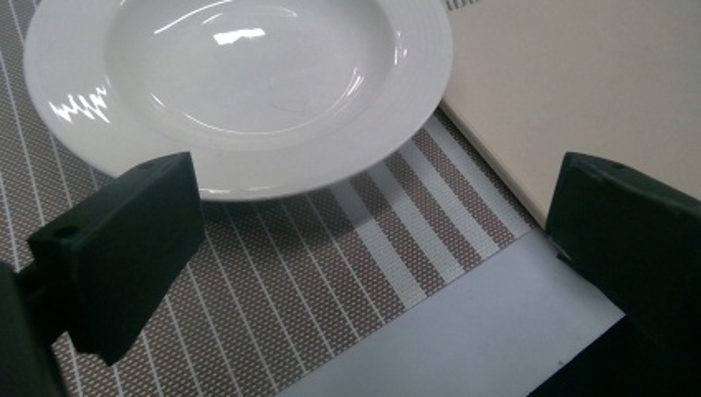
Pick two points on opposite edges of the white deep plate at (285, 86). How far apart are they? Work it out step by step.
True span: about 17.8 cm
Edge pixels: (33, 100), (438, 100)
Apparent span = 438 - 33 = 405 px
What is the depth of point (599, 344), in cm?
16.0
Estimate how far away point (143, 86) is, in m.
0.192
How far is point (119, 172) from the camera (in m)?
0.140
